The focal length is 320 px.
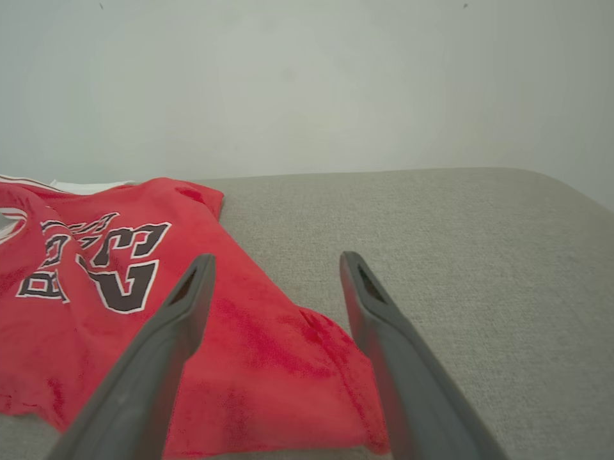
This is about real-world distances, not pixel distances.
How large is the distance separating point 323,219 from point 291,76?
0.340 meters

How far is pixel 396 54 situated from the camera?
1.740 ft

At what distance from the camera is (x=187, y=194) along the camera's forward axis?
313 millimetres

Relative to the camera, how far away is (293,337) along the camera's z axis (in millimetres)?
178

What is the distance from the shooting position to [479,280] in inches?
9.41

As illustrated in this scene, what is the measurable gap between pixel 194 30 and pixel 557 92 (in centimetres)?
60.6

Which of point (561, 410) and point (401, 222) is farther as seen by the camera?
point (401, 222)

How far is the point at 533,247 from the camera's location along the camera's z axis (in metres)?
0.276

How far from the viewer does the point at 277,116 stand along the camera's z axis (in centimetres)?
57.8

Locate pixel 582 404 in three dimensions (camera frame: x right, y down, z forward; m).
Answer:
(0.147, 0.093, 0.161)

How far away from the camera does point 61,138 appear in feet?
1.971

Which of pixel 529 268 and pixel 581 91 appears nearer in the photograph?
pixel 529 268

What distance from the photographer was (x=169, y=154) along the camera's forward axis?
61.2 cm

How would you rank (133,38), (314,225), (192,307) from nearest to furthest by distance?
1. (192,307)
2. (314,225)
3. (133,38)

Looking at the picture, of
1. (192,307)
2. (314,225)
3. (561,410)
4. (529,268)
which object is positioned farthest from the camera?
(314,225)

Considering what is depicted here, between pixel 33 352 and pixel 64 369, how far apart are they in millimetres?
31

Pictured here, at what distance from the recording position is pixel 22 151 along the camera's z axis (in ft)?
2.012

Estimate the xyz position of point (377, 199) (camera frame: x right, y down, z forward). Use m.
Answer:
(0.078, -0.034, 0.359)

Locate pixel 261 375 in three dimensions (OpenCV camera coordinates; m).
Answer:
(-0.024, 0.079, 0.164)

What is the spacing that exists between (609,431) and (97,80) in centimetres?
76.0

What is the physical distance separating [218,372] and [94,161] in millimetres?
633

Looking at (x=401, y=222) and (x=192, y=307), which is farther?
(x=401, y=222)

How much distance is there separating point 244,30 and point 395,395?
1.930 ft
